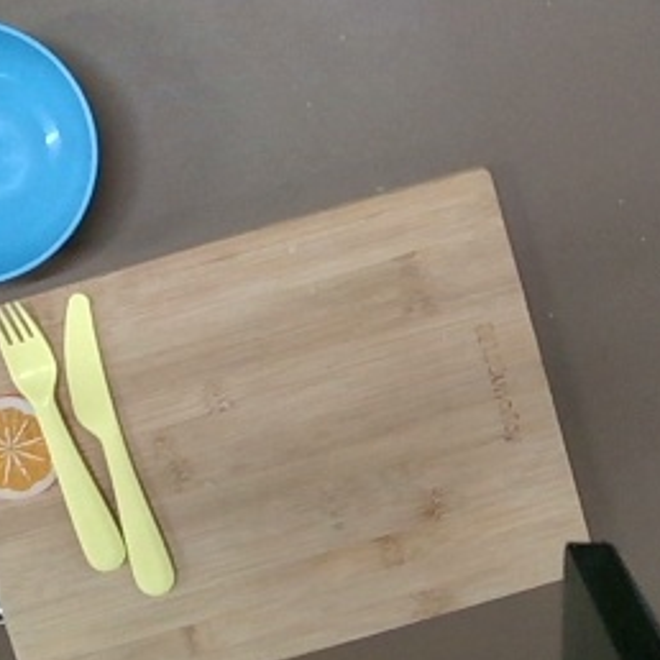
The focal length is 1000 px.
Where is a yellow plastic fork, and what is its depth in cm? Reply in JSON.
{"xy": [24, 344], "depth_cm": 53.9}
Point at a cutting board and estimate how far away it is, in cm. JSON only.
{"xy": [331, 385], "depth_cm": 54.7}
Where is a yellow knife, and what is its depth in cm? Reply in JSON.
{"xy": [85, 372], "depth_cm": 54.1}
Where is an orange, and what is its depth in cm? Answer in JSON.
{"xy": [6, 454], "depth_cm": 54.3}
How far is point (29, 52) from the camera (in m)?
0.50
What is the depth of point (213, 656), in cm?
55.6
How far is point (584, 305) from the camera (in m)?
0.56
